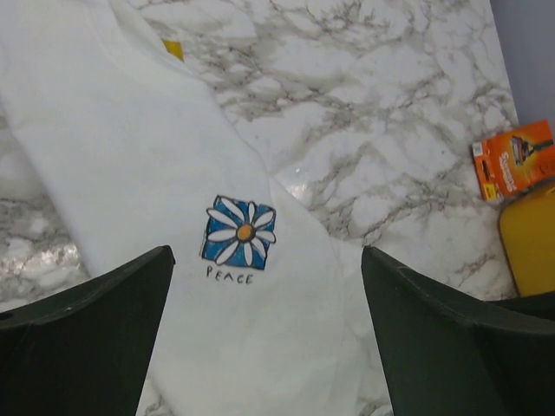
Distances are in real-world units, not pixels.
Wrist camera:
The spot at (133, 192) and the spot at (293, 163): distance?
Roughly 18.6 cm.
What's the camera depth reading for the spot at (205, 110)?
The camera is 37.3 cm from the spot at (205, 110).
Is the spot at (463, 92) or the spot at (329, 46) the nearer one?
The spot at (329, 46), by the look of it.
